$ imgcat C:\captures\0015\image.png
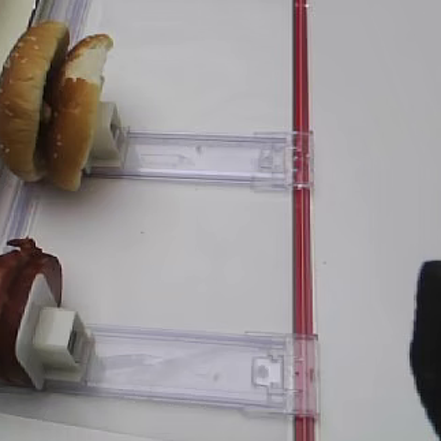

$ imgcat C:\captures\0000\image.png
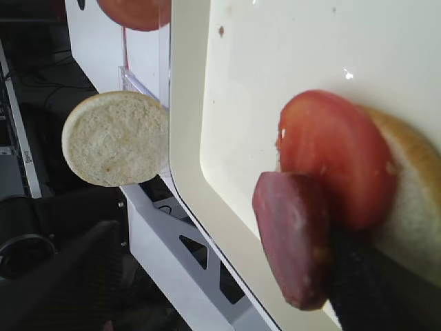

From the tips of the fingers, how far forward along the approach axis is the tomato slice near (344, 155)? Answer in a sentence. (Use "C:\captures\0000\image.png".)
The along-axis distance from the fingertips to the tomato slice near (344, 155) works out to 1.3 cm.
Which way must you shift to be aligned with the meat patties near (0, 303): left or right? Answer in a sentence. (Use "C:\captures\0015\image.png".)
Horizontally, the meat patties near (0, 303) are offset from the gripper to the left.
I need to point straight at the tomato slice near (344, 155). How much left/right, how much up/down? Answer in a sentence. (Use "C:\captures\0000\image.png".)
Aligning the claw with the tomato slice near (344, 155) in the end effector's frame takes 4.4 cm to the right and 3.0 cm up.
